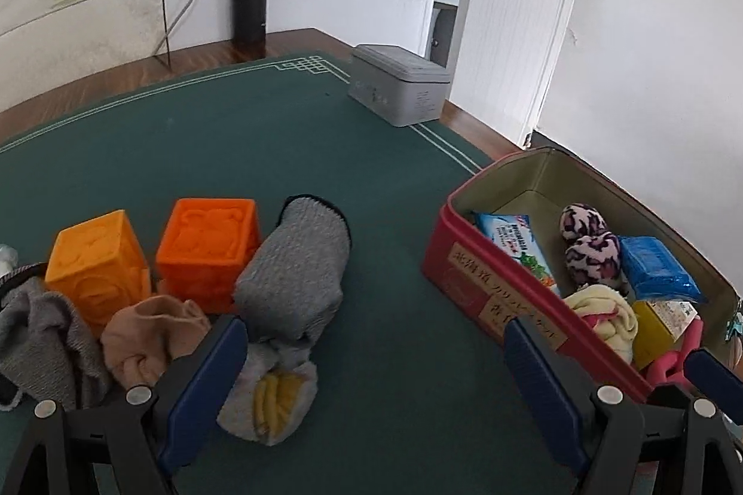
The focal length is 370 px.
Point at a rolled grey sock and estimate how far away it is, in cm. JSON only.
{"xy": [297, 270], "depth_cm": 17.5}
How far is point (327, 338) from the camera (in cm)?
21.7
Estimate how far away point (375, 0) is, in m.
0.785
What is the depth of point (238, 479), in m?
0.145
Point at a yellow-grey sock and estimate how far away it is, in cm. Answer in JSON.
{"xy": [274, 390], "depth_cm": 15.0}
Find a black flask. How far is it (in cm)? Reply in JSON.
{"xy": [250, 1], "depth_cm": 57.9}
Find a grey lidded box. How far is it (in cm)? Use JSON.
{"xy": [399, 91], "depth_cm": 39.0}
